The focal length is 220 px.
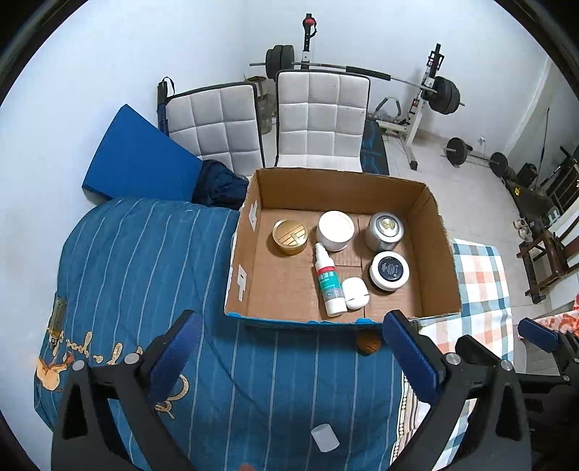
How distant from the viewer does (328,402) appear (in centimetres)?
28.2

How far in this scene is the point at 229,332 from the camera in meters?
0.34

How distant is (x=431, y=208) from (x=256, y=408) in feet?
1.48

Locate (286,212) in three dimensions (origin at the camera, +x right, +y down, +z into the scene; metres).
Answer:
(-0.011, -0.066, 0.445)

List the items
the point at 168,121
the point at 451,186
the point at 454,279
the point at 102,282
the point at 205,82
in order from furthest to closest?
the point at 451,186 → the point at 205,82 → the point at 168,121 → the point at 102,282 → the point at 454,279

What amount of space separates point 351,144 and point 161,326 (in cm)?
99.2

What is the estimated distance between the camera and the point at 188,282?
0.37 meters

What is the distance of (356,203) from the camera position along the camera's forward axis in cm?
41.6

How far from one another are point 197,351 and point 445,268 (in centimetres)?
42.9

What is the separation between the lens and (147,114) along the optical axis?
1.880 ft

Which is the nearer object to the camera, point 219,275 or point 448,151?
point 219,275

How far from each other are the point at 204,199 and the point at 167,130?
1.082 feet

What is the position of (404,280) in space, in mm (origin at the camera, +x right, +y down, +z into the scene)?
(194, 60, 343)

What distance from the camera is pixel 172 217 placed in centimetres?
42.9

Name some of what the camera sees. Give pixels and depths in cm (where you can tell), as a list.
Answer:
- silver tin [384, 230]: 36.3 cm
- small white cap [325, 437]
- blue striped quilt [145, 275]: 36.8 cm
- black-lidded jar [389, 271]: 35.5 cm
- gold jar [290, 237]: 38.6 cm
- white spray bottle [328, 281]: 34.9 cm

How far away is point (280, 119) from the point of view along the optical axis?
2.738ft

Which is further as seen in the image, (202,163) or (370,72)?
(370,72)

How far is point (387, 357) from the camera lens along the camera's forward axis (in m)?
0.32
